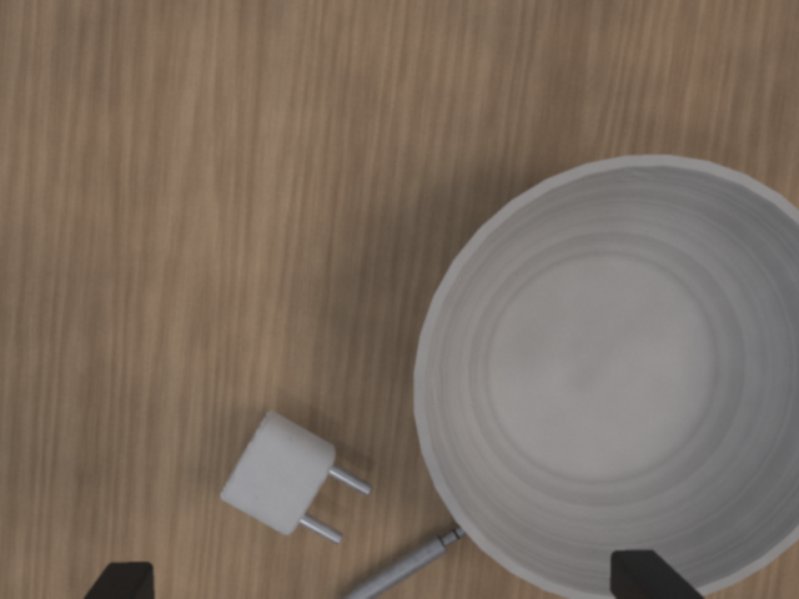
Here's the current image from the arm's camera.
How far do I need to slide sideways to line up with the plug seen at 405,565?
Right 13 mm.
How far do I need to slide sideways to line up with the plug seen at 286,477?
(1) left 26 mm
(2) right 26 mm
1
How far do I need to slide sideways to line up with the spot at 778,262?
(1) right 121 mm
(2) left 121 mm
1
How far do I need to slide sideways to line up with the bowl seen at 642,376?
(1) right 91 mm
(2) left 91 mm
1
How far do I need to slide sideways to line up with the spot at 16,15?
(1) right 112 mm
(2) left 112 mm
2
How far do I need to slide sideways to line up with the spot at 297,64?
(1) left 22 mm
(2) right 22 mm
1
